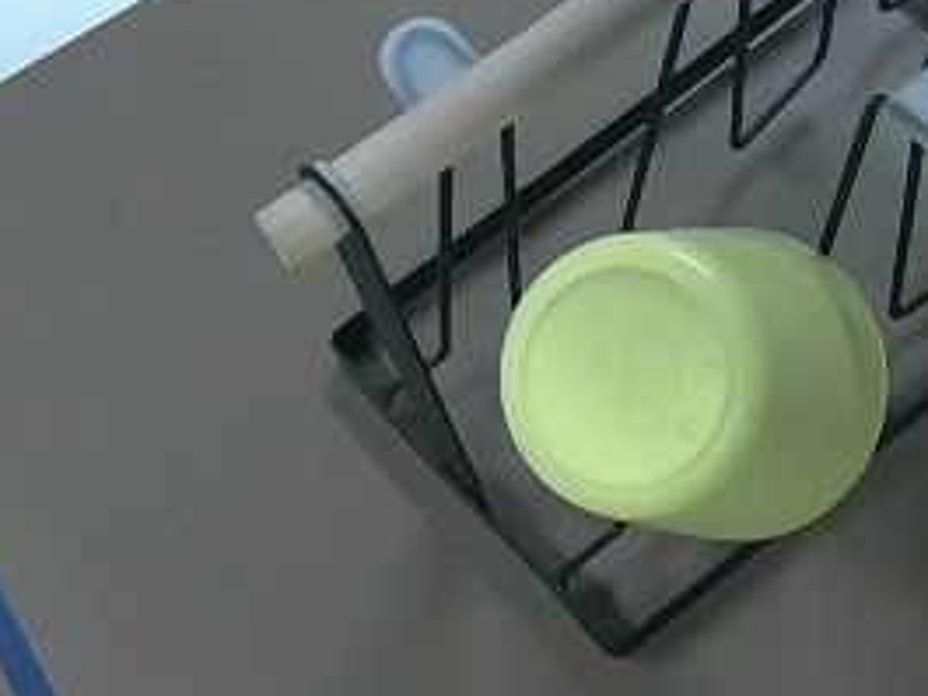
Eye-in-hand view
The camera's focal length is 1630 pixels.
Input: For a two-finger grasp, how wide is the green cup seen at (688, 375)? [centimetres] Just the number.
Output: 6.3
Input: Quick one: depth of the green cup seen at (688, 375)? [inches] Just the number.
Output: 12.6
